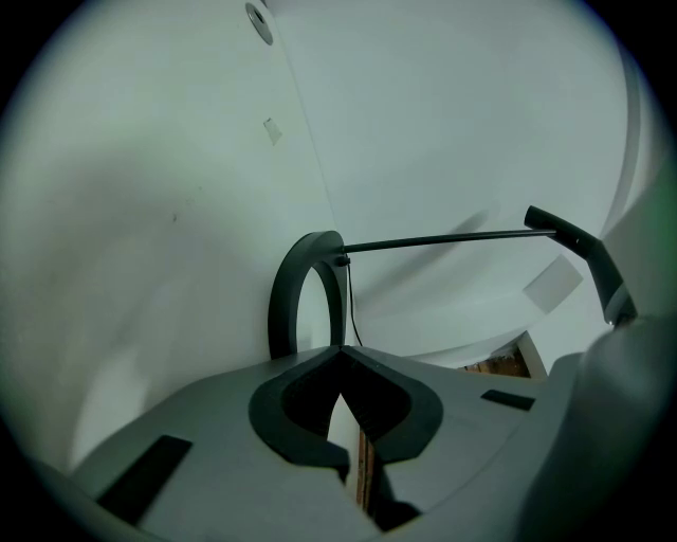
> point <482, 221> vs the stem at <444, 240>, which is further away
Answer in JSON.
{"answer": "point <482, 221>"}
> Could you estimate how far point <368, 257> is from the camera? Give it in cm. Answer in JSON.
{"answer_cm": 36.7}
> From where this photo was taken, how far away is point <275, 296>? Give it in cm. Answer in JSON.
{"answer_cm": 10.0}
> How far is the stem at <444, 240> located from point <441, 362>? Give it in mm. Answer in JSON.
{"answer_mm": 480}
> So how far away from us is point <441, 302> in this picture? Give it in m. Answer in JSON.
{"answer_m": 0.444}
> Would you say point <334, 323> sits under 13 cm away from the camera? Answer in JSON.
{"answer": false}
